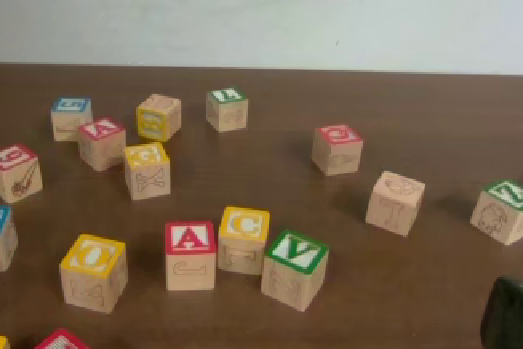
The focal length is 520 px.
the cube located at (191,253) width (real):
1.1in
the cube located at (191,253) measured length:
1.6in
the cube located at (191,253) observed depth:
12.2in
